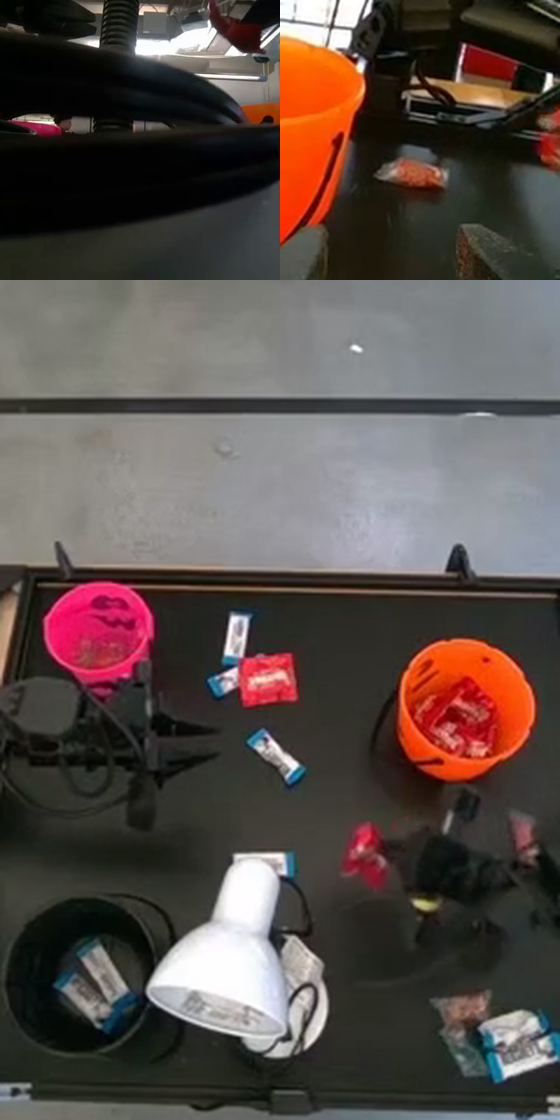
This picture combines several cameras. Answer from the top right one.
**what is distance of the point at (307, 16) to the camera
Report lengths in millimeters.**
3316

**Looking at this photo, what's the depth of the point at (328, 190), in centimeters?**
43.8

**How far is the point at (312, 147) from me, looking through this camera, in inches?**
15.1

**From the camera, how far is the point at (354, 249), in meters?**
0.473

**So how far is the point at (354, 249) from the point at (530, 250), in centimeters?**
15.7

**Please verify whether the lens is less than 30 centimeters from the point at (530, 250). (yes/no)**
no

